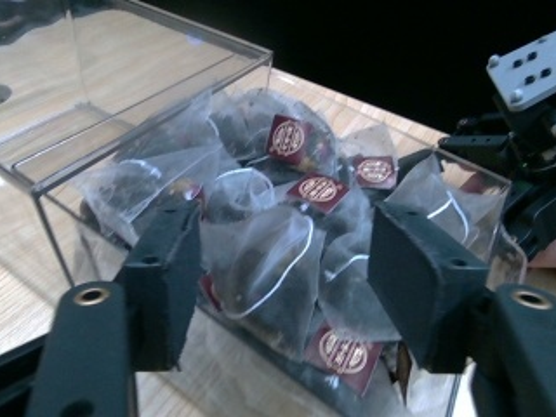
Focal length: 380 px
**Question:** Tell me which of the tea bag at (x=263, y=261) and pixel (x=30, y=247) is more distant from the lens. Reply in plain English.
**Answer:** Pixel (x=30, y=247).

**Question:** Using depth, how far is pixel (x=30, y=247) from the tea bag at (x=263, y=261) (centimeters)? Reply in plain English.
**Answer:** Just about 10.9 cm.

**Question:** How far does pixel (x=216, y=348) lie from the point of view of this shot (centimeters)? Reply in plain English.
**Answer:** Somewhere near 13.0 cm.

